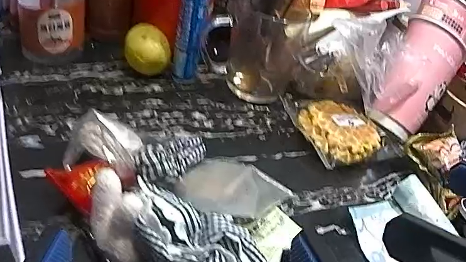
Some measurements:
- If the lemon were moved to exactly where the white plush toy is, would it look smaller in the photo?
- No.
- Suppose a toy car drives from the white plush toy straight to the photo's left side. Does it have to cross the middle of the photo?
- No.
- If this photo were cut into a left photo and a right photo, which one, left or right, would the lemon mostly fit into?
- Left.
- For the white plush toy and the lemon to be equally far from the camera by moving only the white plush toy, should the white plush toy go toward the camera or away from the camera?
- Away from the camera.
